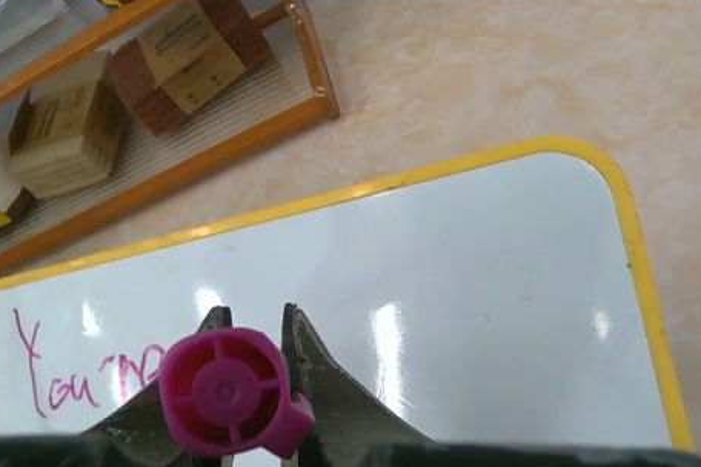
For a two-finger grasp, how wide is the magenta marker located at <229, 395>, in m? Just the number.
0.016
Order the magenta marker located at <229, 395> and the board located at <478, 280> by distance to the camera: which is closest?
magenta marker
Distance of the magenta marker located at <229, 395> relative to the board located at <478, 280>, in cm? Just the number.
15.9
